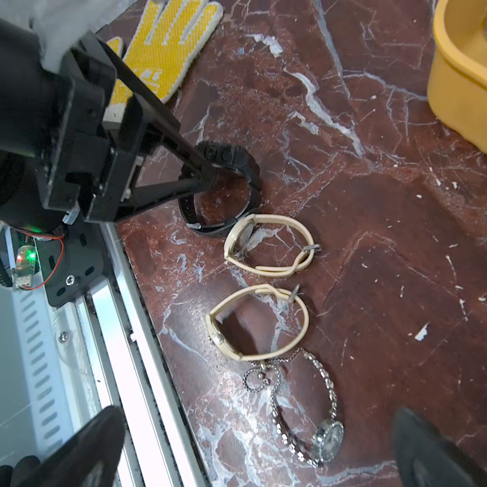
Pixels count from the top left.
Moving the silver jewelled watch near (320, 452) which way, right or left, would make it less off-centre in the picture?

left

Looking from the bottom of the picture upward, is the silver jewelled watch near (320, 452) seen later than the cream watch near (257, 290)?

no

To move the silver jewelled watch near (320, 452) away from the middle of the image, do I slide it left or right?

right

